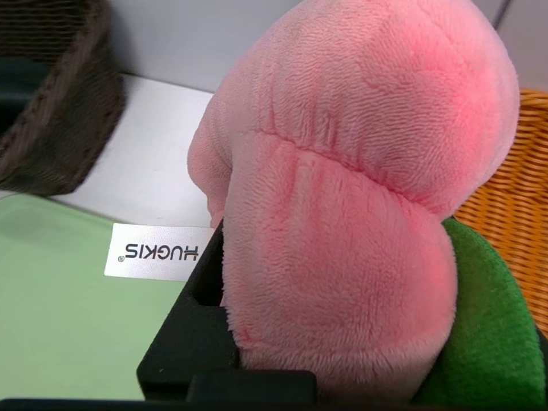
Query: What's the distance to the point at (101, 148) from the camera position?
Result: 393 millimeters from the camera.
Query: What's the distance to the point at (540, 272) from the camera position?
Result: 278 millimeters from the camera.
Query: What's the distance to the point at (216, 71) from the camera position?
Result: 380 millimeters from the camera.
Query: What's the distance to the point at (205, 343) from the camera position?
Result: 75 millimeters from the camera.
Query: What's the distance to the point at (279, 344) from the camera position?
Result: 72 millimeters from the camera.
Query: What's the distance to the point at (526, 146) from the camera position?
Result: 275 millimeters from the camera.
